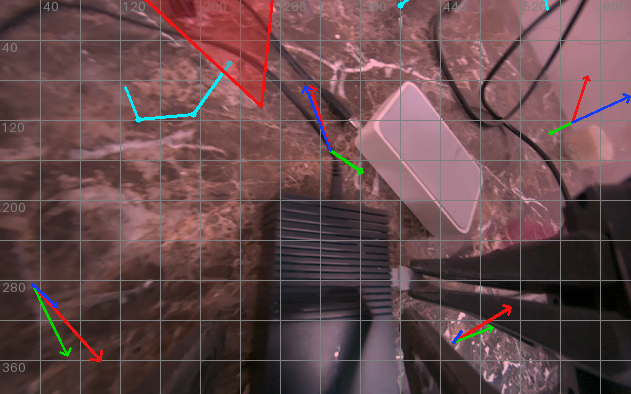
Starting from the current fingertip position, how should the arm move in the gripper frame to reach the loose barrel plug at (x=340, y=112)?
right 2.3 cm, up 6.7 cm and forward 10.3 cm
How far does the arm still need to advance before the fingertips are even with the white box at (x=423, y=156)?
about 9.2 cm
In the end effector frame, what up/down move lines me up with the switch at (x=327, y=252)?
up 2.1 cm
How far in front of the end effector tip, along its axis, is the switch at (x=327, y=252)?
about 1.9 cm
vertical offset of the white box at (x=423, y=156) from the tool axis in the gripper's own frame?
up 4.0 cm
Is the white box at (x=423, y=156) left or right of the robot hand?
right
